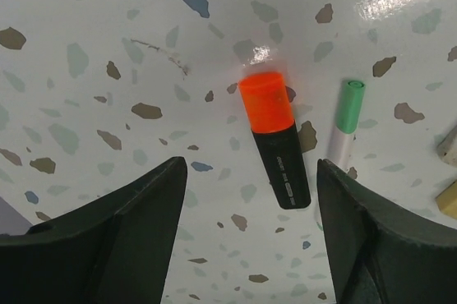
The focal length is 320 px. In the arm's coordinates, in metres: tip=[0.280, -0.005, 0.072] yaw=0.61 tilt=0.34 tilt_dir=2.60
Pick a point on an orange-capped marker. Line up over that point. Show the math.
Orange-capped marker: pixel (264, 90)
Going straight down, the gripper lands at: (263, 114)
Error right in the picture ≈ 0.000 m
Error up in the picture ≈ 0.014 m
Picture right, in the arm's axes = (cos(yaw), sin(yaw)) = (cos(0.61), sin(0.61)) = (0.820, 0.573)
Picture up, in the arm's axes = (-sin(yaw), cos(yaw)) = (-0.573, 0.820)
Move = error right × picture right + error up × picture up = 0.000 × (0.820, 0.573) + 0.014 × (-0.573, 0.820) = (-0.008, 0.011) m
Goal = tip + move = (0.280, -0.005) + (-0.008, 0.011) = (0.272, 0.006) m
Distance to move = √((-0.008)² + 0.011²) = 0.014 m
Lined up before the move (within 0.02 m)? 0.014 < 0.02, so yes
